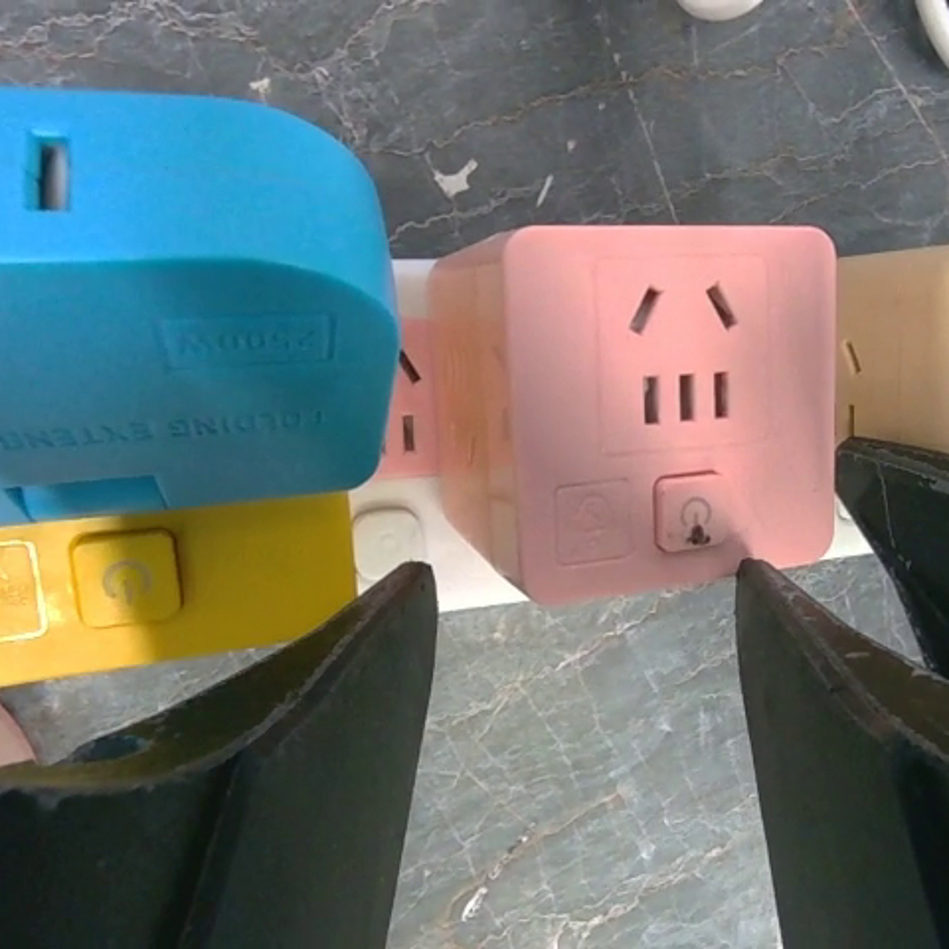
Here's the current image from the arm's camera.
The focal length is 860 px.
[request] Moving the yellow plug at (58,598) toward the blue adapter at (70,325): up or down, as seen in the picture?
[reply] Up.
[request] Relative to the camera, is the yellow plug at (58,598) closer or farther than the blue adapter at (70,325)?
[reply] Farther.
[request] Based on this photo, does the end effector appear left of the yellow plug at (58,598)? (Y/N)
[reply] N.
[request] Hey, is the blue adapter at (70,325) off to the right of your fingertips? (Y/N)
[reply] N.
